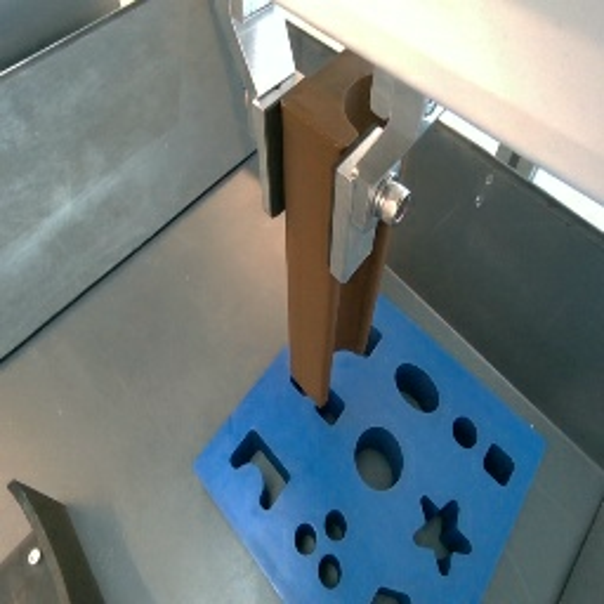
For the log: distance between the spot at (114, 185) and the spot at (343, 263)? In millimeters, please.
452 millimeters
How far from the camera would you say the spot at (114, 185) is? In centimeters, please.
48.7 centimeters
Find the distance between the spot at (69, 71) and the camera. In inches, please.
18.5 inches
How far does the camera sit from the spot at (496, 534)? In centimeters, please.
29.8 centimeters
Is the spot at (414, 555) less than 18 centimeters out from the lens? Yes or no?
No
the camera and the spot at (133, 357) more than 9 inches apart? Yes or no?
Yes
